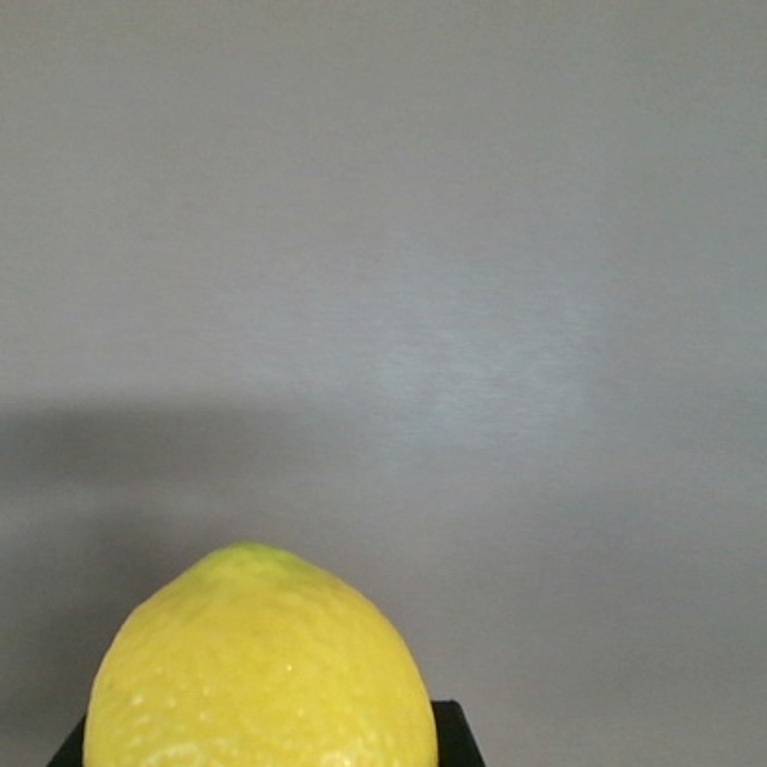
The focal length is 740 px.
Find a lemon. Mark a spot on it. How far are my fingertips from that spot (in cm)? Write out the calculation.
Where the fingertips would meet: pixel (276, 728), depth: about 16.4 cm
Lemon: pixel (263, 743), depth: about 11.5 cm
Ahead = object depth - fingertip depth = 11.5 - 16.4 = -4.9 cm
Right of the fingertips: about 0.1 cm
Down from the fingertips: about -1.6 cm
Straight-line distance = sqrt(ahead^2 + right^2 + down^2) = sqrt((-4.9)^2 + 0.1^2 + (-1.6)^2) = 5.2 cm
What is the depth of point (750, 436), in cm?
28.4
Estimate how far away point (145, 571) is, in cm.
27.1
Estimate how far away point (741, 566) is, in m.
0.288
